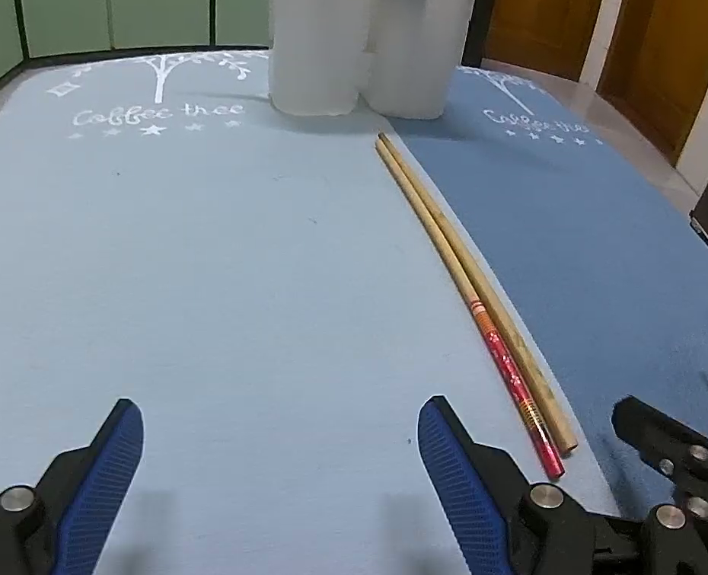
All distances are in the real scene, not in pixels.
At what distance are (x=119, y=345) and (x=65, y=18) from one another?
2147 millimetres

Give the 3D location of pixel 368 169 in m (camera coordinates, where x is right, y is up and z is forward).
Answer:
(0.010, 0.073, 0.285)

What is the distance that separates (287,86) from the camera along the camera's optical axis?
31.3cm

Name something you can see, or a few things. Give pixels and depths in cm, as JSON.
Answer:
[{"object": "light blue mat", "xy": [167, 295], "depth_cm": 18.9}, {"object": "white two-compartment holder", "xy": [368, 36], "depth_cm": 29.7}, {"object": "dark blue mat", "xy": [585, 234], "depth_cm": 28.0}]

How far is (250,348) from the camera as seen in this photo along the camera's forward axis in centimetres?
17.8

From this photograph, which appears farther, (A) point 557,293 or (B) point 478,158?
(B) point 478,158

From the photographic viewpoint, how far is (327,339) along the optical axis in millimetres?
188

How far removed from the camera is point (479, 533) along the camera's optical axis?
0.079 meters

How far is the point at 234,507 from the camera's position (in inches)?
5.24

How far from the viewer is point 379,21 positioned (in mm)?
290

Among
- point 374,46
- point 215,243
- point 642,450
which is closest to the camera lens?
point 642,450

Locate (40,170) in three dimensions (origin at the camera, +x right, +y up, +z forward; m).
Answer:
(-0.195, 0.074, 0.239)

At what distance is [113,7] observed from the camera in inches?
60.37

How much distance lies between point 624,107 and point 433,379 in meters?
2.876

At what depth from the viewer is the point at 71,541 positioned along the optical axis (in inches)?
2.37

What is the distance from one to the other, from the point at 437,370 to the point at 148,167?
0.202 metres

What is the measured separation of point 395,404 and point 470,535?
0.293ft

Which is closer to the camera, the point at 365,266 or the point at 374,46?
the point at 365,266
